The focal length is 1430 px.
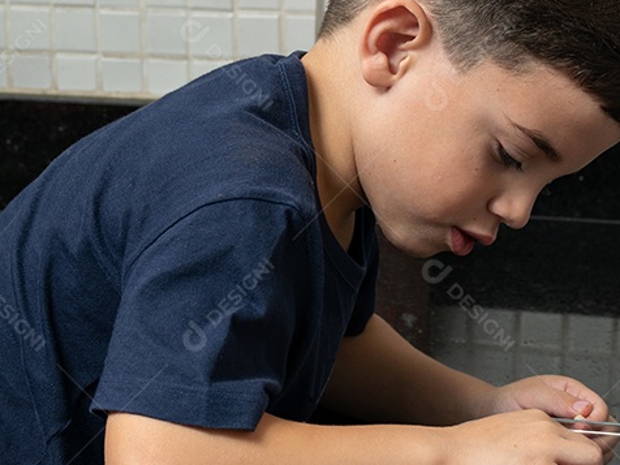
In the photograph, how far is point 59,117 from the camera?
1686 mm

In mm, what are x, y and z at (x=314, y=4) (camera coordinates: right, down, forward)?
(5, -261, 1627)

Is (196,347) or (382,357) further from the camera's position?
(382,357)

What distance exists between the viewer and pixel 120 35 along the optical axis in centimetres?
167

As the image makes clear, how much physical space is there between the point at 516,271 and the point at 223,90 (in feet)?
2.37

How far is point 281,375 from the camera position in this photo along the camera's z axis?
84 centimetres

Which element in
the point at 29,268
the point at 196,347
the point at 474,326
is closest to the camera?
the point at 196,347

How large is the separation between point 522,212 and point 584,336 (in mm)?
499

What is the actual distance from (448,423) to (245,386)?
36 cm

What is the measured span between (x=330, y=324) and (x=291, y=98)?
158 mm

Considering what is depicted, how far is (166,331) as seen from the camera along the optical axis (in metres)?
0.75

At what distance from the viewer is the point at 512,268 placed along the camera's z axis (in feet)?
5.04

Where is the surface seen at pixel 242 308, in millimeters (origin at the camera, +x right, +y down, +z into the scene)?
(-35, 40, 756)

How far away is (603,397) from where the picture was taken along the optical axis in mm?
1195

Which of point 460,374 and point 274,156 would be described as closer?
point 274,156

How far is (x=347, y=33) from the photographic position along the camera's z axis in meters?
0.91

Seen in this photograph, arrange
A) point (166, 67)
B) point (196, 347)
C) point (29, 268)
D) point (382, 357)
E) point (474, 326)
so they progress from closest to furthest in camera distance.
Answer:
point (196, 347)
point (29, 268)
point (382, 357)
point (474, 326)
point (166, 67)

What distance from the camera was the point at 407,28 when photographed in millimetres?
863

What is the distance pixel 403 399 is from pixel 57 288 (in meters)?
0.32

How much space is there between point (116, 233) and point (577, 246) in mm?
854

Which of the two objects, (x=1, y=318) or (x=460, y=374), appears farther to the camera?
(x=460, y=374)

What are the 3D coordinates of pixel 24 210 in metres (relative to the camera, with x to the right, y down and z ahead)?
(-0.19, -0.01, 0.93)

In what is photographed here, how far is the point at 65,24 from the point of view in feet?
5.50
